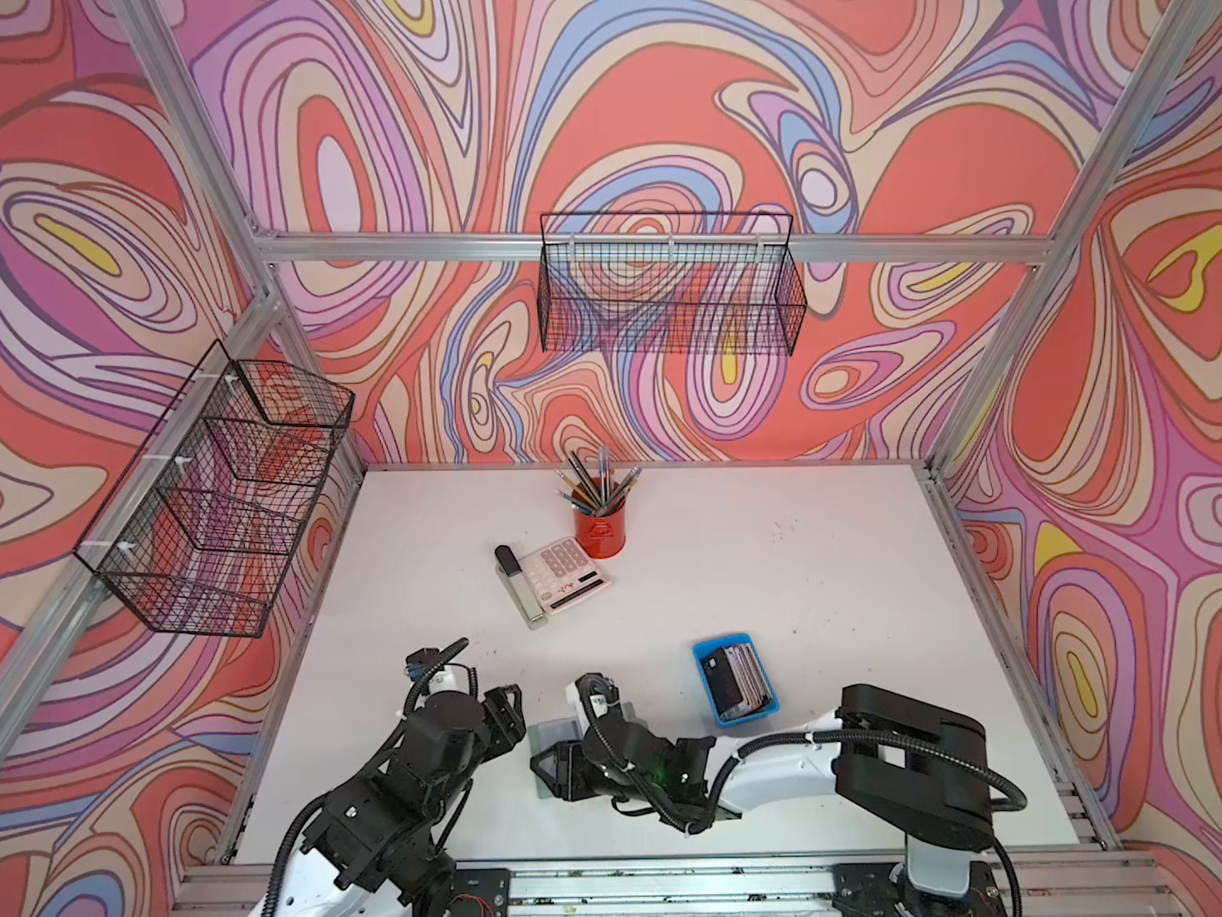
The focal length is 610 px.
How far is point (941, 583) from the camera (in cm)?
108.0
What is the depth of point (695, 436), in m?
1.240
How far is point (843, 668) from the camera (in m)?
0.957
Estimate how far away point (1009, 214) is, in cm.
91.8
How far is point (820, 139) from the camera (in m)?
0.852
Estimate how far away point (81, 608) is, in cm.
60.5
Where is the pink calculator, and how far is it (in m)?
(560, 576), 1.037 m
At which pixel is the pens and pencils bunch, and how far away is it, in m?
(603, 498), 1.063 m
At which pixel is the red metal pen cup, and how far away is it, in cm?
(603, 537), 104.6 cm
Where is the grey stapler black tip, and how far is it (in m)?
(507, 566), 1.021 m
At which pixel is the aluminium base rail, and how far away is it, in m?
(520, 898), 0.758 m
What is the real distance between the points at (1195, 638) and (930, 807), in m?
0.508
